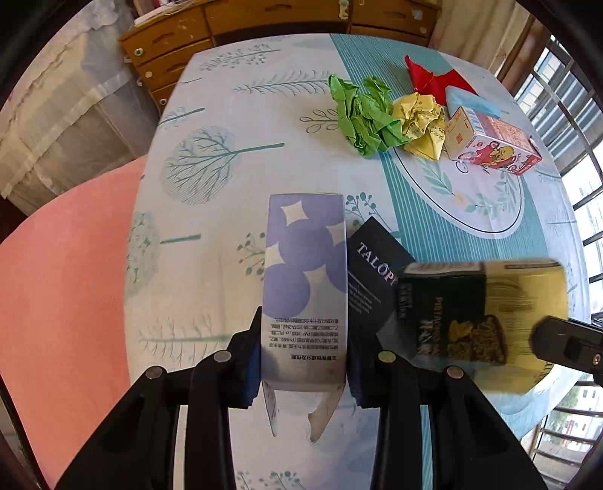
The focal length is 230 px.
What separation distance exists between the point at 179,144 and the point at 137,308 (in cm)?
17.2

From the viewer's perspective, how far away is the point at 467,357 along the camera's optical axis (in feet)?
0.269

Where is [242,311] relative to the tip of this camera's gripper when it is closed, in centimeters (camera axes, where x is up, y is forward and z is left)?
(-0.6, 3.1, 4.2)

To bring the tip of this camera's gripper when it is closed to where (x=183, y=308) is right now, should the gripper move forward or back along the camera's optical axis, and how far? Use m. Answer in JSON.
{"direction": "forward", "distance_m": 0.033}

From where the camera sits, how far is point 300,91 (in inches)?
8.66

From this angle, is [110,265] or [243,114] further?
[110,265]

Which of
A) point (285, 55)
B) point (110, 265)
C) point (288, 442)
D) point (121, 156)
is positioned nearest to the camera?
point (288, 442)

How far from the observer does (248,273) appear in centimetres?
16.9

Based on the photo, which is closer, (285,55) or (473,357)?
(473,357)

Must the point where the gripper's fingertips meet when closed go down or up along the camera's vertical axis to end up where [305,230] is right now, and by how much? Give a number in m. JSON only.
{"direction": "up", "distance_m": 0.045}

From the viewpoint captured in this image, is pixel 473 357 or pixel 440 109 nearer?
pixel 473 357

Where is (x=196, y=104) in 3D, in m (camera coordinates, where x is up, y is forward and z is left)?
(0.188, 0.224, 0.130)

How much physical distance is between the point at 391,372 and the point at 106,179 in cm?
58.9

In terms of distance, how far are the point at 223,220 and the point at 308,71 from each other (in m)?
0.227

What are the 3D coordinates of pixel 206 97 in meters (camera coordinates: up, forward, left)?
(0.198, 0.227, 0.119)

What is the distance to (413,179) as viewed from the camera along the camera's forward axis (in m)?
0.186

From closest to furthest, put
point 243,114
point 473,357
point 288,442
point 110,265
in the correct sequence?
point 473,357, point 288,442, point 243,114, point 110,265

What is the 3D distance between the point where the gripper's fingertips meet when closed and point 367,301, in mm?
51

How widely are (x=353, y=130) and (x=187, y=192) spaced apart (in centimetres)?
15.5

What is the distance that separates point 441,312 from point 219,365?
0.332ft

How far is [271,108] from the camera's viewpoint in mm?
213

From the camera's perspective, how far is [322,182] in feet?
0.611

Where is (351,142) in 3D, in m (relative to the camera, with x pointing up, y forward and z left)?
(0.095, 0.178, -0.043)

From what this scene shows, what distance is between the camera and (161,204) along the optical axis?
0.617 feet

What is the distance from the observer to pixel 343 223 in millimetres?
98

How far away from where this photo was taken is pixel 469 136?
0.151 meters

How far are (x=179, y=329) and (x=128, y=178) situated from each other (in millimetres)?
387
